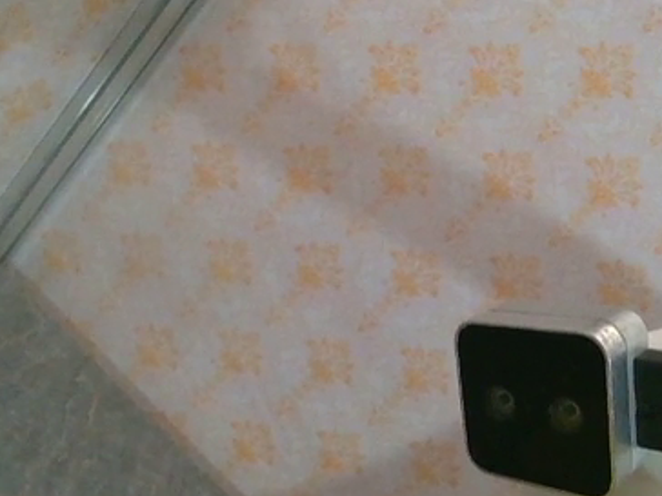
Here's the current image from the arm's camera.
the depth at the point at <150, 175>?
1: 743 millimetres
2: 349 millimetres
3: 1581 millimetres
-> 1
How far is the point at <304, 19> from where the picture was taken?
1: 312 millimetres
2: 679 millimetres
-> 2
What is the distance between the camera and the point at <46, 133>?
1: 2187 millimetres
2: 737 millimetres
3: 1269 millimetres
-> 2
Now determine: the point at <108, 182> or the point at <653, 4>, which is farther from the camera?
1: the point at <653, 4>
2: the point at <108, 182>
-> 2
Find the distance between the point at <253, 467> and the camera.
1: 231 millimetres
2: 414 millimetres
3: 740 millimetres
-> 3
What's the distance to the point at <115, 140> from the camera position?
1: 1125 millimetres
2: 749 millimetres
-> 2
